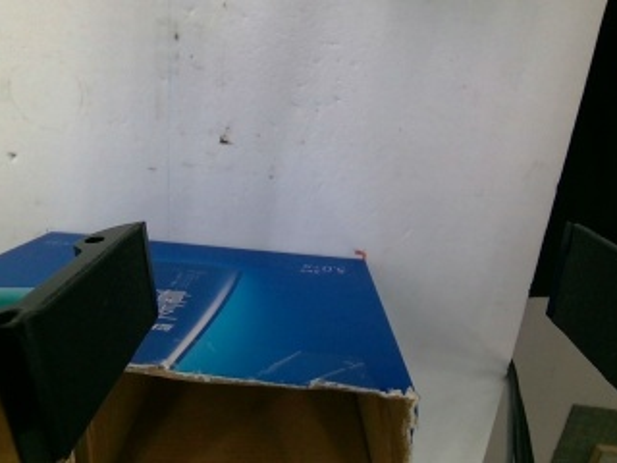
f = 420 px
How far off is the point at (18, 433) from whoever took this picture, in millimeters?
63 millimeters
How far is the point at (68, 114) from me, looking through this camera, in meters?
0.300 meters
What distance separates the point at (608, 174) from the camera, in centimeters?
40.3 centimeters
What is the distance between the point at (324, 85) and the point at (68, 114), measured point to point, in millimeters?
184 millimeters
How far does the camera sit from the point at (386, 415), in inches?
8.7 inches
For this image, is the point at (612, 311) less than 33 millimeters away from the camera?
no
